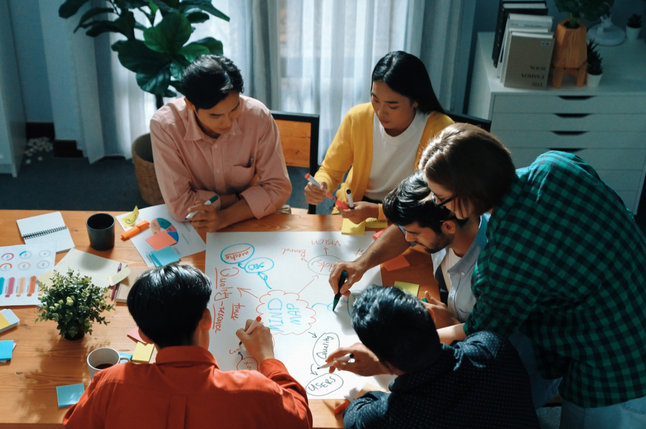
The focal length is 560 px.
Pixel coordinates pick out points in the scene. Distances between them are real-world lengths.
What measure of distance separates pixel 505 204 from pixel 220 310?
2.63 ft

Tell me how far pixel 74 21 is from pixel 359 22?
1.54m

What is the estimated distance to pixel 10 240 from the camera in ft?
5.70

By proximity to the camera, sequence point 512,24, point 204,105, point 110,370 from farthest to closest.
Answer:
point 512,24 > point 204,105 > point 110,370

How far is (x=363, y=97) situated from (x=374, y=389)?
229 centimetres

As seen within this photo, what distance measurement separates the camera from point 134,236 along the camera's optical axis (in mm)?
1773

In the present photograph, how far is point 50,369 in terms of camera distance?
53.8 inches

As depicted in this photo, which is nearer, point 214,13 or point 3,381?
point 3,381

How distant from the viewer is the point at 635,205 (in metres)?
3.04

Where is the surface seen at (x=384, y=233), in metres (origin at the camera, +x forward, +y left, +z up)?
(1.71, -0.19, -0.06)

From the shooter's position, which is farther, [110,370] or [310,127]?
[310,127]

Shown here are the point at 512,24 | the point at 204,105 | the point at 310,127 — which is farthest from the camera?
the point at 512,24

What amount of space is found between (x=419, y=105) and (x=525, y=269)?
3.33 ft

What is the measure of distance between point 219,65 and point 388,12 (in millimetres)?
1623

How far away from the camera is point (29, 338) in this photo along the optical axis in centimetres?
145

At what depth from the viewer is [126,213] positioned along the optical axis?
1.89m

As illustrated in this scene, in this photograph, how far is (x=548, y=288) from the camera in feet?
3.87

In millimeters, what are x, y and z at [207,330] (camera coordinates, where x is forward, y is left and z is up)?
(1202, 248, -248)

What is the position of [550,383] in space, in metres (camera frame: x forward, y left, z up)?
(1.53, -0.62, -0.46)

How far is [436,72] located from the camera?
314 centimetres

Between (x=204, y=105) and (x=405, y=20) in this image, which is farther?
(x=405, y=20)

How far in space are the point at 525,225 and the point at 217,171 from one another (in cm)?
117

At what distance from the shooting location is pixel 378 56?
10.6 feet
